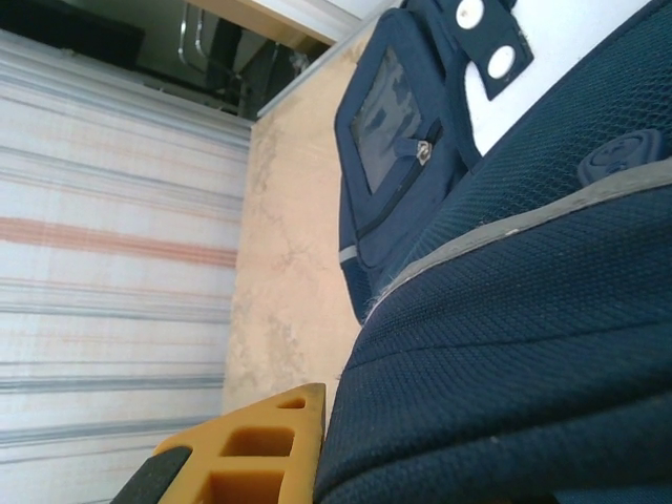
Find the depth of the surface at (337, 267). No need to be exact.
That's 448 millimetres.
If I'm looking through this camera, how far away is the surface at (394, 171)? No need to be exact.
Depth: 280 millimetres.
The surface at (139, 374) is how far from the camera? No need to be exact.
That's 675 millimetres.
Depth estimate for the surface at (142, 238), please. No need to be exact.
I'd estimate 690 millimetres.
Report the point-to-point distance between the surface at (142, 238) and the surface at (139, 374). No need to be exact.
It's about 225 millimetres.
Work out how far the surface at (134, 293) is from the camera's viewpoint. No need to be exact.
679 millimetres, roughly.
